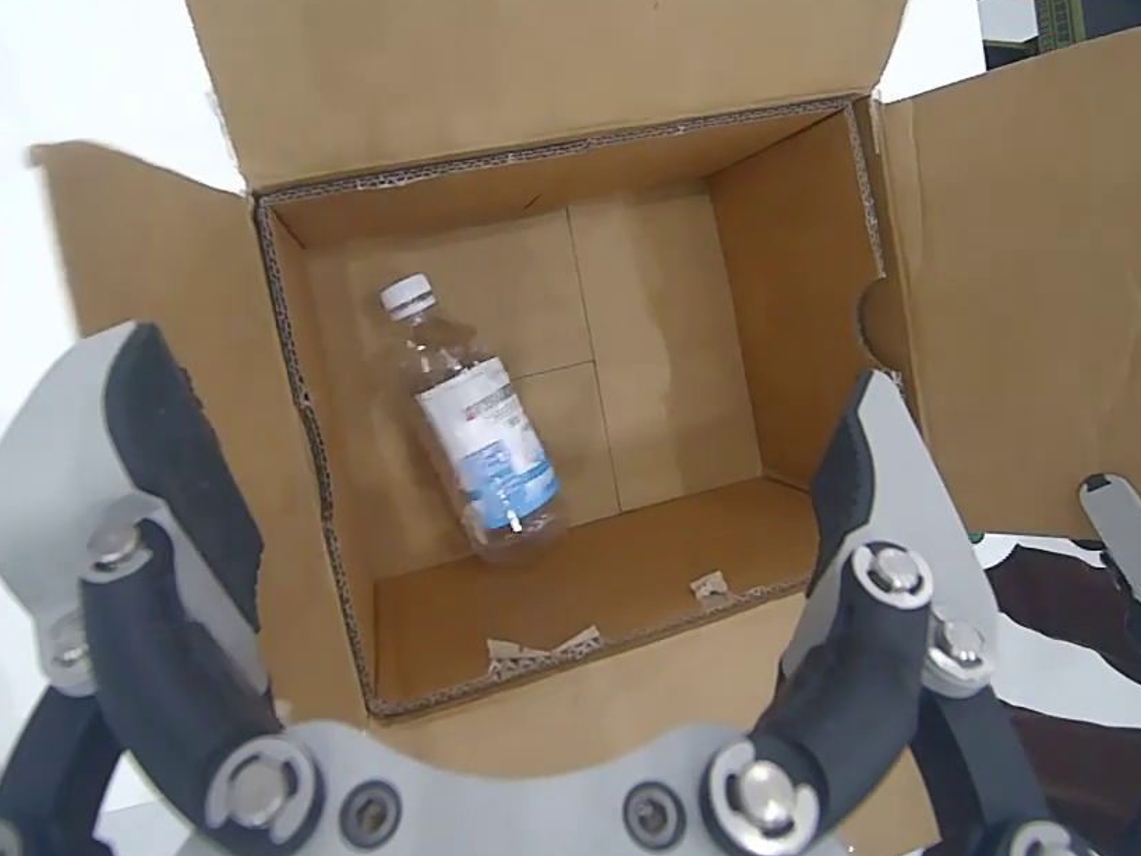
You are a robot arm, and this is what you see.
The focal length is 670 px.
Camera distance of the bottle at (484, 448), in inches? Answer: 15.3 in
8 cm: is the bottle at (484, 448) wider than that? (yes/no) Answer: no
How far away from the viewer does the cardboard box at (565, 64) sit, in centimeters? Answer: 27.9 cm
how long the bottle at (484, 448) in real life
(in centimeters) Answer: 18.2 cm
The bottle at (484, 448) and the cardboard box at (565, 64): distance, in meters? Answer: 0.213 m
